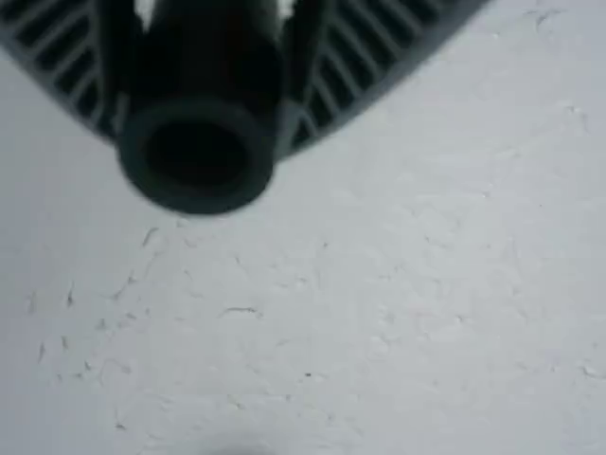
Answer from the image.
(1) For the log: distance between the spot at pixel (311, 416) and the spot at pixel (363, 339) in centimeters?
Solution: 4.5 centimeters
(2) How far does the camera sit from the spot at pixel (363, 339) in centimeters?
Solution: 21.7 centimeters
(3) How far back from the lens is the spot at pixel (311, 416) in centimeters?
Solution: 21.0 centimeters
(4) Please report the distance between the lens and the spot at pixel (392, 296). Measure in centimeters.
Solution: 22.1 centimeters
